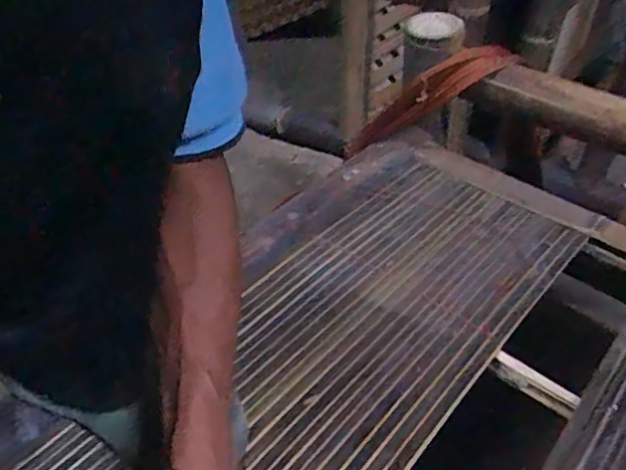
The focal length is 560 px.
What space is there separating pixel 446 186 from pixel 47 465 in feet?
1.687

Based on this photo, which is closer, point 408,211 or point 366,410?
point 366,410

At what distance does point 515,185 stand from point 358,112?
568 mm

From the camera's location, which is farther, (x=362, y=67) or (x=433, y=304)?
(x=362, y=67)

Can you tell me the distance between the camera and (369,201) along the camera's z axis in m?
0.664

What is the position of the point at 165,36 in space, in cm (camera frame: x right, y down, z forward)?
(-11.5, -15.5, 44.0)

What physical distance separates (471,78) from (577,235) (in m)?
0.229

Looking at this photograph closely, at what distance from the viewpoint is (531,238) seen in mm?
629

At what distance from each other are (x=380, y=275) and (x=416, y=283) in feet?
0.128

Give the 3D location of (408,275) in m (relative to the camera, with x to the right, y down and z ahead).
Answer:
(0.103, 0.043, 0.600)

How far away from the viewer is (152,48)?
44.4 centimetres

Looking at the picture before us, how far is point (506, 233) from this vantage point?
643 mm

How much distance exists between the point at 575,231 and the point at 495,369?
0.191 meters

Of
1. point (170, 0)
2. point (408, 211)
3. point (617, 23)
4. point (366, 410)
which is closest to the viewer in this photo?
point (170, 0)

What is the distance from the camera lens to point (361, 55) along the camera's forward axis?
3.951 feet

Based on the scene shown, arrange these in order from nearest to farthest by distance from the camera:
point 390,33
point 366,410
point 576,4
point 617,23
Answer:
point 366,410 → point 617,23 → point 576,4 → point 390,33

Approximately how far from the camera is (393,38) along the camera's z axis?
110.5 cm

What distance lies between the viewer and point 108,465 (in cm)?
44.2

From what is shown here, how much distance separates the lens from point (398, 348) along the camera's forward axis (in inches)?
20.76

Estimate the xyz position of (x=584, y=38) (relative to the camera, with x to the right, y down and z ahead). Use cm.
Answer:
(40.7, -29.4, 83.5)

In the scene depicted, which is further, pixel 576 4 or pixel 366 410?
pixel 576 4

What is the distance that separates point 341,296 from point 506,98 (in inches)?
15.28

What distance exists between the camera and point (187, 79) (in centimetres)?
44.5
